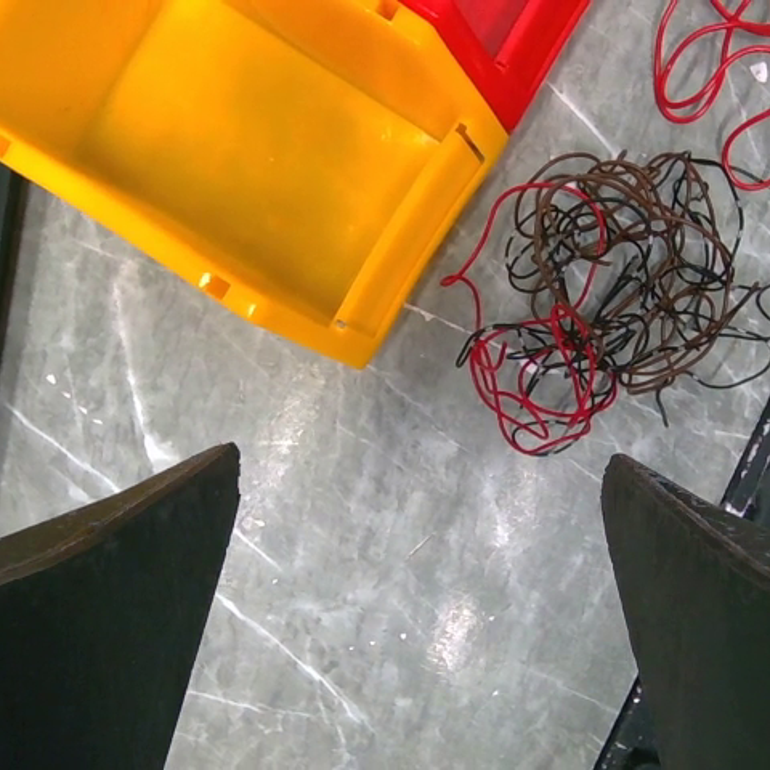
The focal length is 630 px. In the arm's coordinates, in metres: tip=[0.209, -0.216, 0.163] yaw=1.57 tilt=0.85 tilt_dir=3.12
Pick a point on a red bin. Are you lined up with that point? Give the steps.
Red bin: pixel (533, 39)
Spot straight below the gripper: (423, 417)
Offset right in the image ≈ 0.043 m
Offset up in the image ≈ 0.158 m
Image right, in the arm's axes = (cos(yaw), sin(yaw)) = (cos(1.57), sin(1.57)) = (0.001, 1.000)
Image up, in the arm's axes = (-sin(yaw), cos(yaw)) = (-1.000, 0.001)
Move = offset right · image right + offset up · image up = 0.043 · (0.001, 1.000) + 0.158 · (-1.000, 0.001) = (-0.158, 0.043) m
Target = tip + move = (0.209, -0.216) + (-0.158, 0.043) = (0.051, -0.173) m
Distance to move = √((-0.158)² + 0.043²) = 0.164 m
Lined up (within 0.02 m)? 0.164 ≥ 0.02, so no
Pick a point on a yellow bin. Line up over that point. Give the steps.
Yellow bin: pixel (291, 151)
Spot straight below the gripper: (423, 417)
Offset right in the image ≈ -0.063 m
Offset up in the image ≈ 0.123 m
Image right, in the arm's axes = (cos(yaw), sin(yaw)) = (cos(1.57), sin(1.57)) = (0.001, 1.000)
Image up, in the arm's axes = (-sin(yaw), cos(yaw)) = (-1.000, 0.001)
Move = offset right · image right + offset up · image up = -0.063 · (0.001, 1.000) + 0.123 · (-1.000, 0.001) = (-0.123, -0.063) m
Target = tip + move = (0.209, -0.216) + (-0.123, -0.063) = (0.086, -0.279) m
Distance to move = √((-0.123)² + (-0.063)²) = 0.138 m
Already lined up (within 0.02 m)? 0.138 ≥ 0.02, so no
